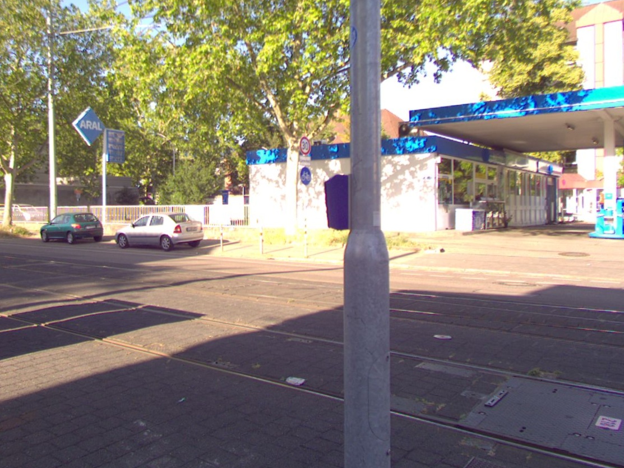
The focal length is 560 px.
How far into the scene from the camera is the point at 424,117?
23.7 m

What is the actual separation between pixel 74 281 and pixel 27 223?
88.6 feet

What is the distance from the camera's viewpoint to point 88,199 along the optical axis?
5150 cm

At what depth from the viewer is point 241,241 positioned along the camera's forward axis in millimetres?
22455

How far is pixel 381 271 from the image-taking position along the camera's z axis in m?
14.3

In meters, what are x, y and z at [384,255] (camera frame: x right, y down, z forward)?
(2.14, 0.64, 17.85)

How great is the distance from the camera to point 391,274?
43.6 ft

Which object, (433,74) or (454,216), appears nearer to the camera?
(433,74)

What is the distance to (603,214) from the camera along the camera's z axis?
152ft

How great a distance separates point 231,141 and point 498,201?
3454cm

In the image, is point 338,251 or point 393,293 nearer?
point 393,293

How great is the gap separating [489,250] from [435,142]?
6422 mm

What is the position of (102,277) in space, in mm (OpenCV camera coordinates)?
(-4188, 864, 10792)

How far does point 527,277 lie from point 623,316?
5.94m

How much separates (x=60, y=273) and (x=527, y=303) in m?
8.94

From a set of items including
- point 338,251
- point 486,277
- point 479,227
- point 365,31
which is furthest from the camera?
point 479,227

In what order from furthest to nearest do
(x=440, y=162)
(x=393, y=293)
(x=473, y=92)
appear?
(x=473, y=92)
(x=440, y=162)
(x=393, y=293)

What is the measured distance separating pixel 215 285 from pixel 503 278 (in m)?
6.49

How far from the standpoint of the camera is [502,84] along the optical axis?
53.7m

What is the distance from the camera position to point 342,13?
185cm

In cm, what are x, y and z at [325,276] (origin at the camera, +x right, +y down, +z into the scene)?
(24, 86, 1214)

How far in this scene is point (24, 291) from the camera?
8.99 meters

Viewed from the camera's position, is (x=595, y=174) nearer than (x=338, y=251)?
No
